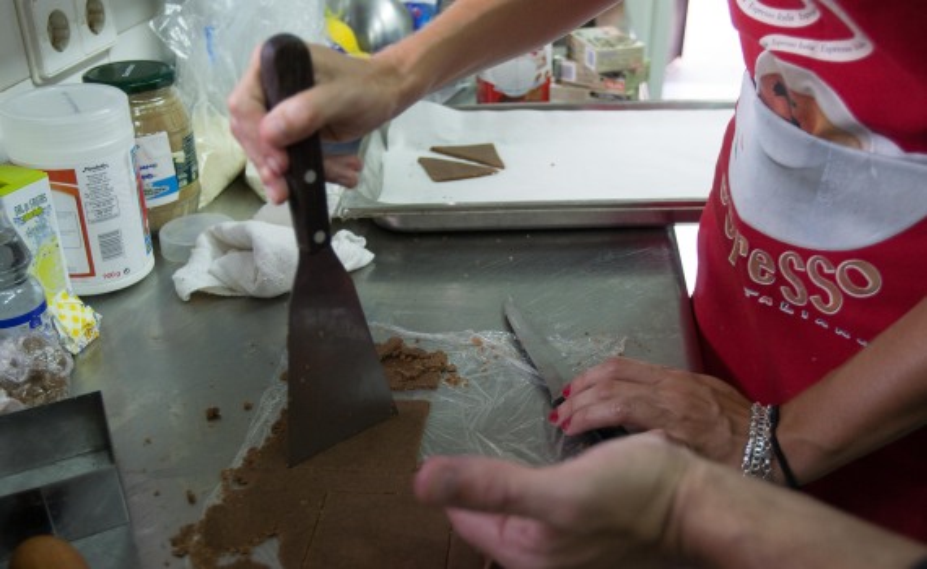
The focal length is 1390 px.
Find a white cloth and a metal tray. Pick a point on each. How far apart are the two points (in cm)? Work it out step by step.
White cloth: pixel (254, 259), depth ≈ 115.0 cm
Metal tray: pixel (529, 208), depth ≈ 125.4 cm
Offset in the image plane ≈ 23.8 cm
Depth offset = 125.4 - 115.0 = 10.4 cm
Total distance = sqrt(offset in the image plane^2 + depth offset^2) = sqrt(23.8^2 + 10.4^2) = 26.0 cm
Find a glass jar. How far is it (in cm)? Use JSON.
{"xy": [158, 137], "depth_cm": 118.5}
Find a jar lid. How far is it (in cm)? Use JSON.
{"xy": [132, 75], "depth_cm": 118.1}
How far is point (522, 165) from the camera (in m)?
1.394
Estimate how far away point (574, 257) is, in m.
1.233
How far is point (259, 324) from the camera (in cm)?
112.8
